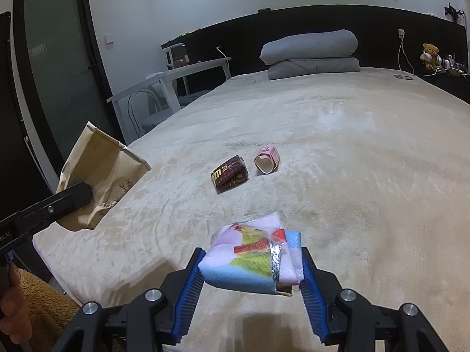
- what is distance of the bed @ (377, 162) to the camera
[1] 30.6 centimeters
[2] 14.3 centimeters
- [1] 30.6 centimeters
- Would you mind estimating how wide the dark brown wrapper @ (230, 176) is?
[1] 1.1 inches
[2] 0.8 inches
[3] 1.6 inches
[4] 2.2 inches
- [4] 2.2 inches
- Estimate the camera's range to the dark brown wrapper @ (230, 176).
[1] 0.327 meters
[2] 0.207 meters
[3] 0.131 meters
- [1] 0.327 meters
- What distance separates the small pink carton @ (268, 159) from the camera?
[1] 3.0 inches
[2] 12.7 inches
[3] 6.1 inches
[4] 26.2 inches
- [2] 12.7 inches
